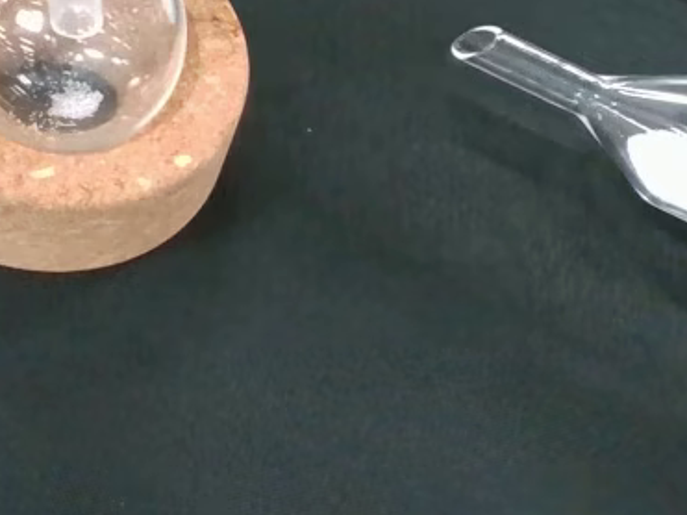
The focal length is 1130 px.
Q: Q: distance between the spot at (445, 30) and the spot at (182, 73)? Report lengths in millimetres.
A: About 95 millimetres.
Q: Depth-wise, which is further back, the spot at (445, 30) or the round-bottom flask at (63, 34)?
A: The spot at (445, 30) sits farther back.
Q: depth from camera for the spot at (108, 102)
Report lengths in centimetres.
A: Somewhere near 22.3 centimetres.
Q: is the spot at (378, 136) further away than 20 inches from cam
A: No
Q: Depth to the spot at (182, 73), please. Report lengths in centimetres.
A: Somewhere near 23.6 centimetres.
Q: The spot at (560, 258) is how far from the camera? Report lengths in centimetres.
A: 28.1 centimetres or so.
